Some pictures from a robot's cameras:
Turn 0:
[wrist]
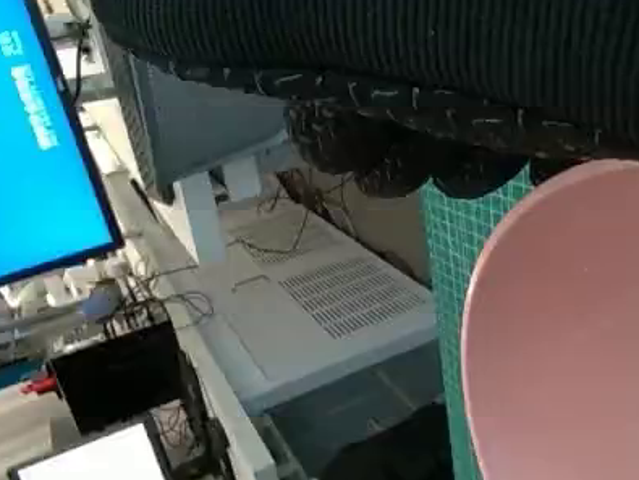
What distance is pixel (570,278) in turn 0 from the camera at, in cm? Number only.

15.1

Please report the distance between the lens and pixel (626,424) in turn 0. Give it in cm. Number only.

17.6

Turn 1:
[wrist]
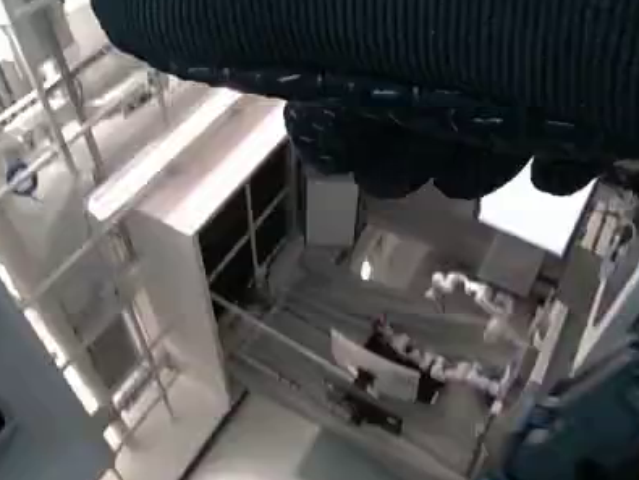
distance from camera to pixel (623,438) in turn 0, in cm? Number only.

17.7

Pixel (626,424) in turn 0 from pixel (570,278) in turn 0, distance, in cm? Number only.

5.7

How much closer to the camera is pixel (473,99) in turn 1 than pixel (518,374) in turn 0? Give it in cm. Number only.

7.7

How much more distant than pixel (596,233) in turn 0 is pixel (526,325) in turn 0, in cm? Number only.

2.5

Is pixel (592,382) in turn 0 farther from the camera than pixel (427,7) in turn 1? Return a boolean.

True

